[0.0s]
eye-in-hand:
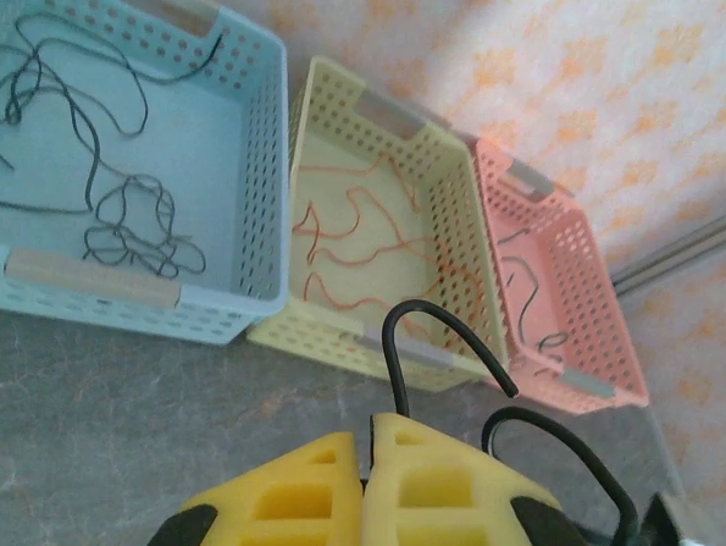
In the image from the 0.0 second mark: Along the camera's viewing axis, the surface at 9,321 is 0.280 m out.
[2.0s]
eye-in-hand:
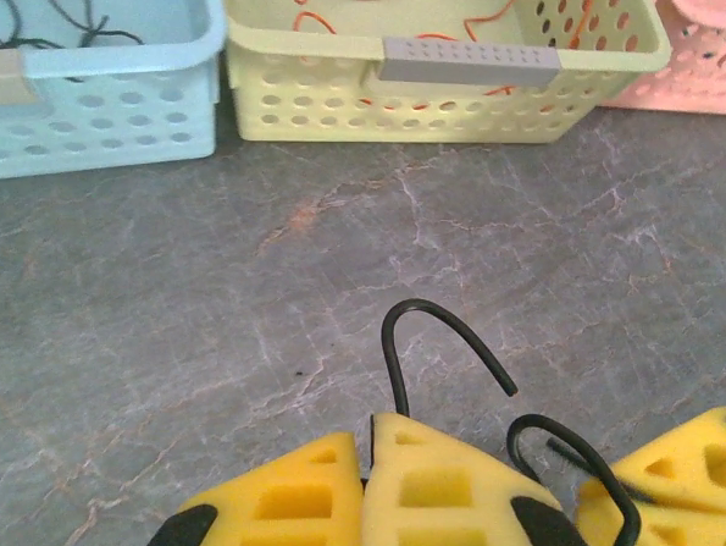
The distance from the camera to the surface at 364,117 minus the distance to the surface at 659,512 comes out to 0.138 m.
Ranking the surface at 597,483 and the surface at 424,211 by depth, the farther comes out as the surface at 424,211.
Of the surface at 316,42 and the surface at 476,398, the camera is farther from the surface at 476,398.
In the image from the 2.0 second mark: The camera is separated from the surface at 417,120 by 0.248 m.
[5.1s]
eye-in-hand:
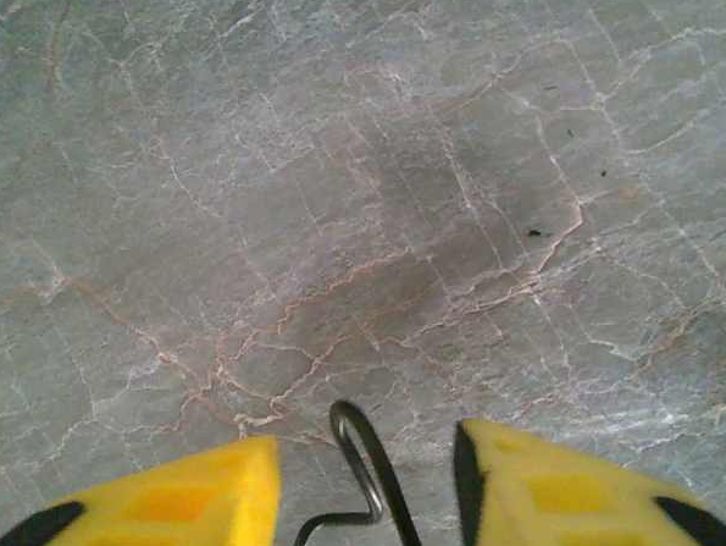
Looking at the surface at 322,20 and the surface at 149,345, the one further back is the surface at 149,345.
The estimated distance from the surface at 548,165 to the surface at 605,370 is 0.053 m.
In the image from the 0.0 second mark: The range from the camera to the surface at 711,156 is 0.629 m.
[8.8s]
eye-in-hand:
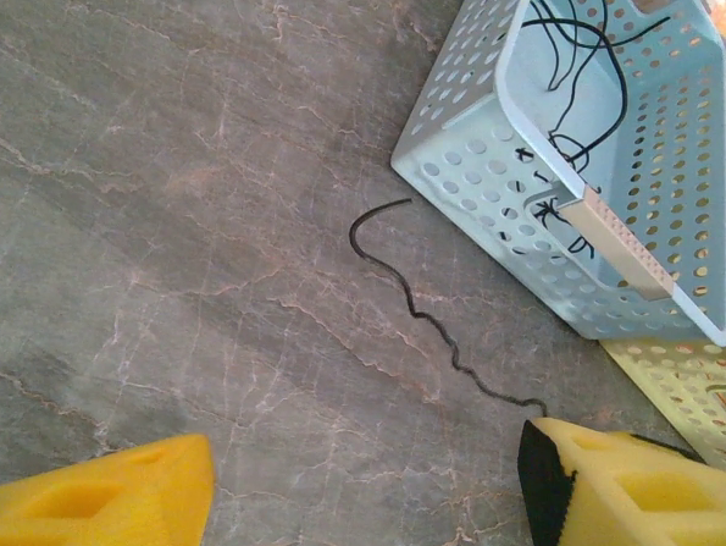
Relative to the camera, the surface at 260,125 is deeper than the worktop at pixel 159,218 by 0.035 m.
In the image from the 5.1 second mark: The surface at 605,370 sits 0.120 m from the camera.
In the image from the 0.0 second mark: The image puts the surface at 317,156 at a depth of 0.514 m.
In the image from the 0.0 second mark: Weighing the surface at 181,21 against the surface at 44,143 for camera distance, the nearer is the surface at 44,143.
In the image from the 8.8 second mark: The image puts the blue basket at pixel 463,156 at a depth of 0.227 m.
